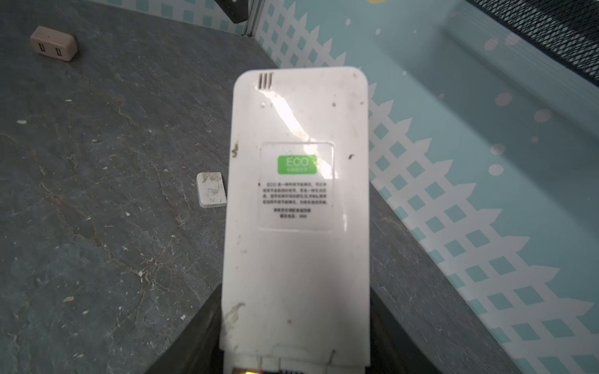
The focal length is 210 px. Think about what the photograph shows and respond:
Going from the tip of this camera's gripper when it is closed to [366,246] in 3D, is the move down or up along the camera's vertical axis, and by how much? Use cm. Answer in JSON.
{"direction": "up", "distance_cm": 2.8}

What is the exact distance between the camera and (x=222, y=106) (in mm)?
451

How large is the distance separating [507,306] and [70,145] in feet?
2.623

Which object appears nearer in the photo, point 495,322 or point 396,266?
point 396,266

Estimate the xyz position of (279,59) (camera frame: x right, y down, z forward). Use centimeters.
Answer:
(-5.2, -38.7, 72.9)

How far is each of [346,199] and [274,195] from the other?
0.026m

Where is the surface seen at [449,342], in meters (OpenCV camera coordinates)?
(0.271, 0.268, 0.367)

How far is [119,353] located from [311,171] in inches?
9.89

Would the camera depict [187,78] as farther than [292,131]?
Yes

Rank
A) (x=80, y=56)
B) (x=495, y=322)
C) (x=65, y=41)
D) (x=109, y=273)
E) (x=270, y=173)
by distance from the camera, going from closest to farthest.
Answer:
(x=270, y=173)
(x=109, y=273)
(x=65, y=41)
(x=80, y=56)
(x=495, y=322)

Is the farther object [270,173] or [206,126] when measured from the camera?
[206,126]

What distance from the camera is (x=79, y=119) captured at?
0.969 feet

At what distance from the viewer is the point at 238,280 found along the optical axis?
0.251 ft

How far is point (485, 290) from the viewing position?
453 millimetres

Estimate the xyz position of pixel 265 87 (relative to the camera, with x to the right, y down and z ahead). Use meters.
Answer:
(-0.012, -0.035, 0.085)

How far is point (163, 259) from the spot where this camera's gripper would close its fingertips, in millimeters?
219

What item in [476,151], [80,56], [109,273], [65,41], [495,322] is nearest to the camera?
[109,273]

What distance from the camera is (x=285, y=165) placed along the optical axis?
0.258ft

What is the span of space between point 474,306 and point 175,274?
61.5cm

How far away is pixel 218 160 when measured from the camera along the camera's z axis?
0.364 m

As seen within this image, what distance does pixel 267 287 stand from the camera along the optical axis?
7.5 cm

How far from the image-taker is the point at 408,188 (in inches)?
20.53

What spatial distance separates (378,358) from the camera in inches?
2.77

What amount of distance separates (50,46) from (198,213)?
335 millimetres

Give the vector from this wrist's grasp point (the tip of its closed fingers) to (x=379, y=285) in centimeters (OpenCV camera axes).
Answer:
(15.1, 12.5, 27.4)

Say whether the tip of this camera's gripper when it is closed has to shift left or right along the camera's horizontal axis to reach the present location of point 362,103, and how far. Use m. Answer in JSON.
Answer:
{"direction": "right", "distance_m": 0.027}

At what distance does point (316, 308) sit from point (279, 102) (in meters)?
0.073
